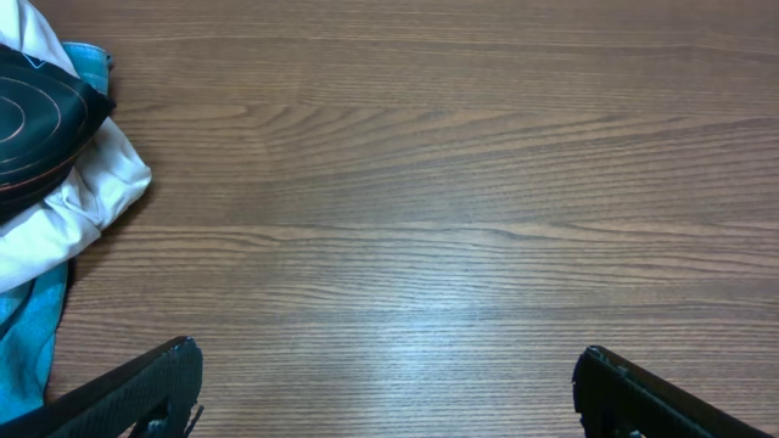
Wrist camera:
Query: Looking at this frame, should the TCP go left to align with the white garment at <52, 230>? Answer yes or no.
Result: yes
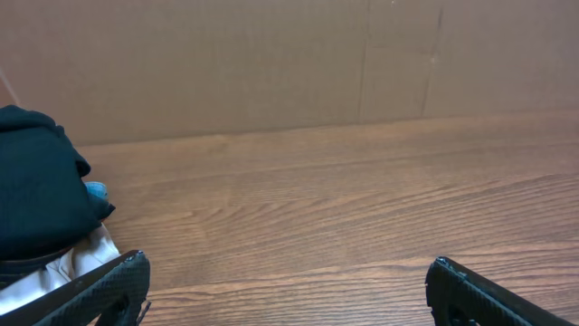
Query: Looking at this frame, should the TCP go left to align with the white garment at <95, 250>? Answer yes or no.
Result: yes
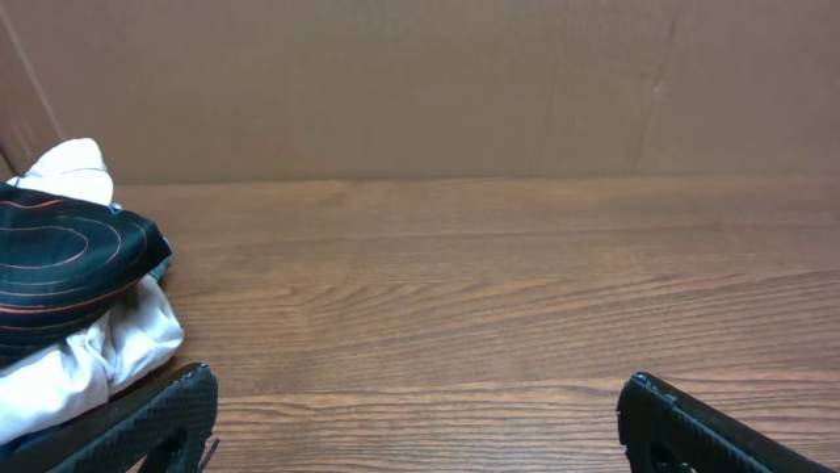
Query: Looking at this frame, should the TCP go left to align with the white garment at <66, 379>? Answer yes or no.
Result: yes
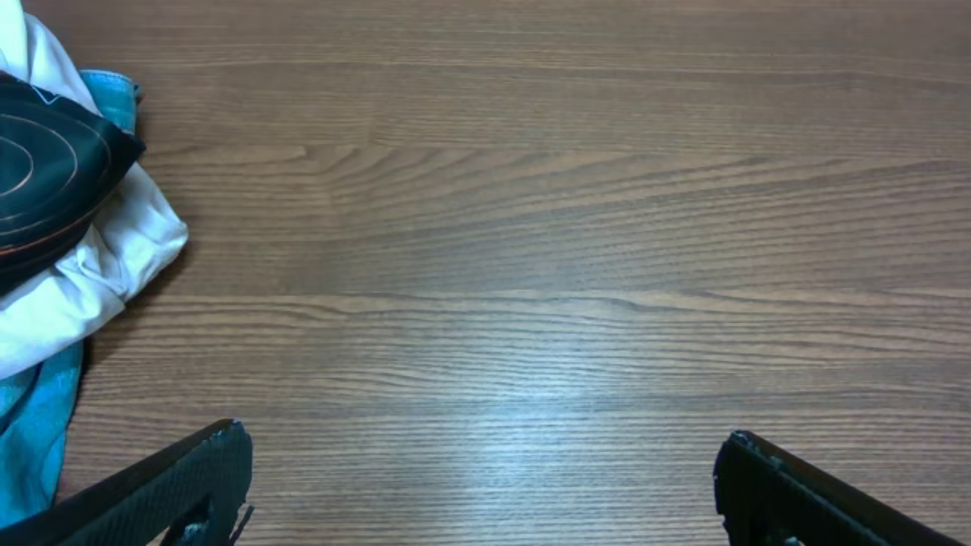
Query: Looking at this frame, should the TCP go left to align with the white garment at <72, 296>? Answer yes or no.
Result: yes
